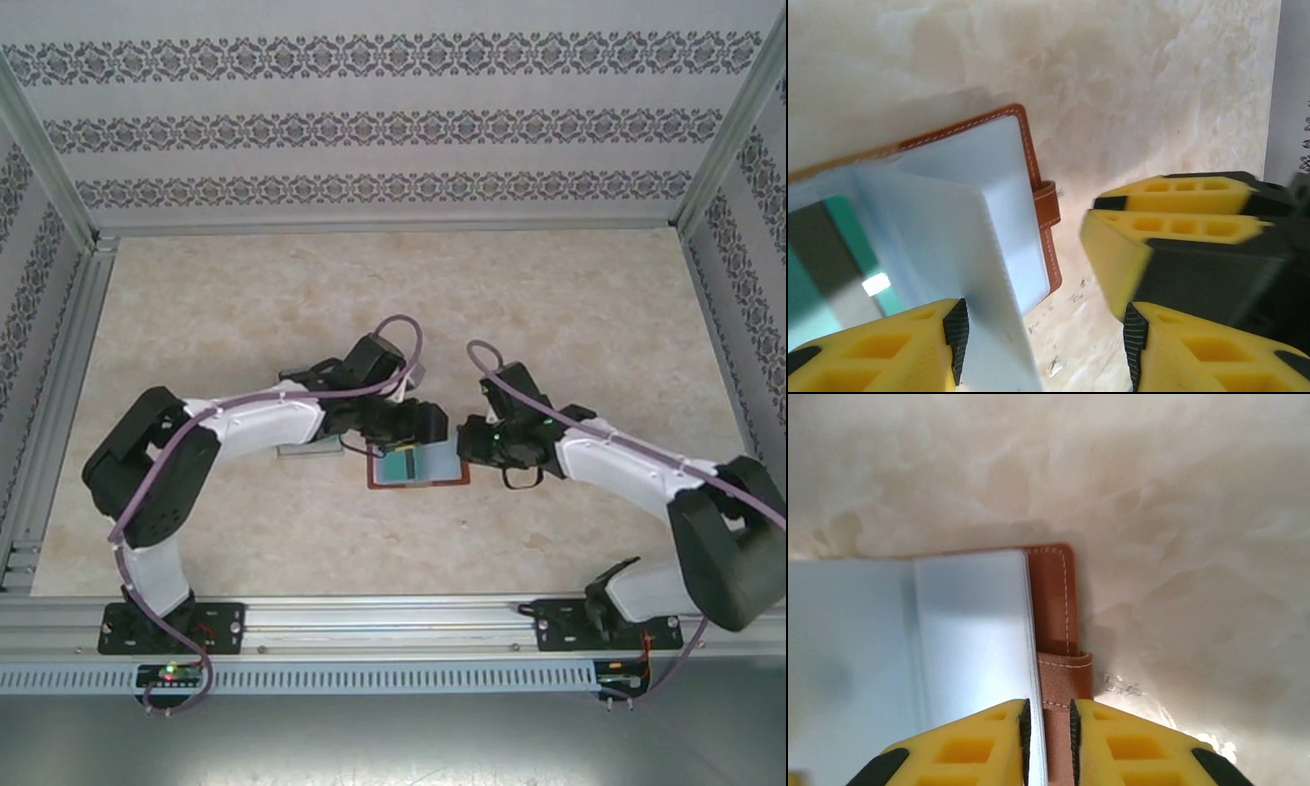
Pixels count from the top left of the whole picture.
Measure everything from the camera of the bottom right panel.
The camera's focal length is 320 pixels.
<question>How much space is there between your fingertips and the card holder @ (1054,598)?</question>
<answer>The fingertips are 4.2 cm from the card holder @ (1054,598).</answer>
